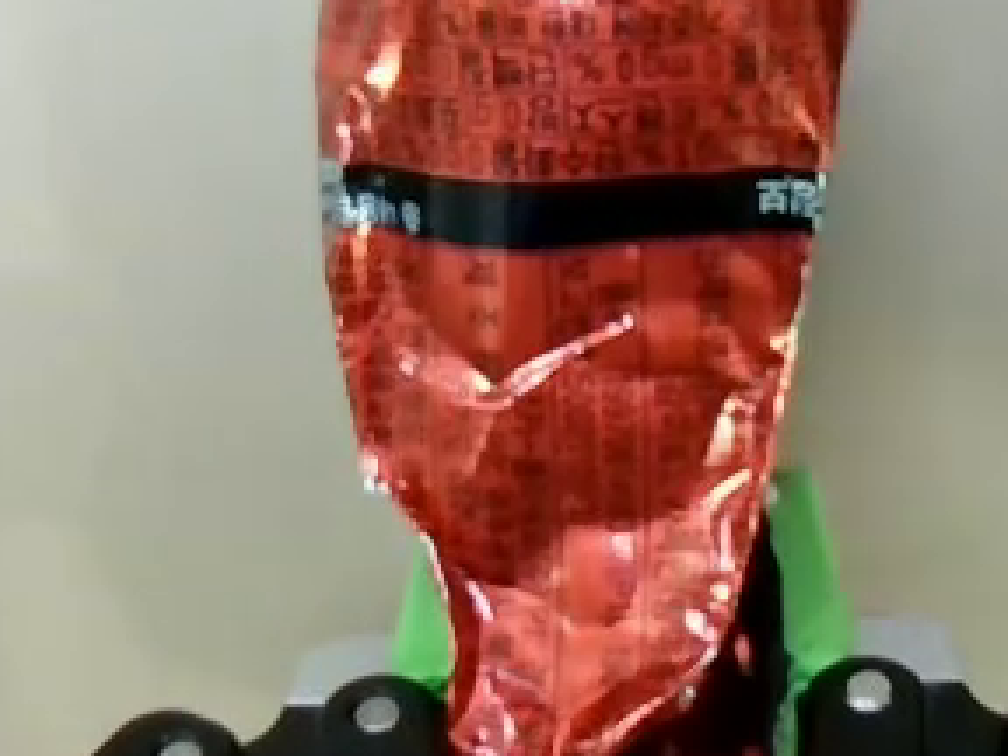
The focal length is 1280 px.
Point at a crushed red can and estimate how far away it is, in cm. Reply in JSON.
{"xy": [579, 43], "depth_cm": 9.6}
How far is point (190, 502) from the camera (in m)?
0.174
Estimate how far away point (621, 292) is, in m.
0.101
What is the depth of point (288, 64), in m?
0.160
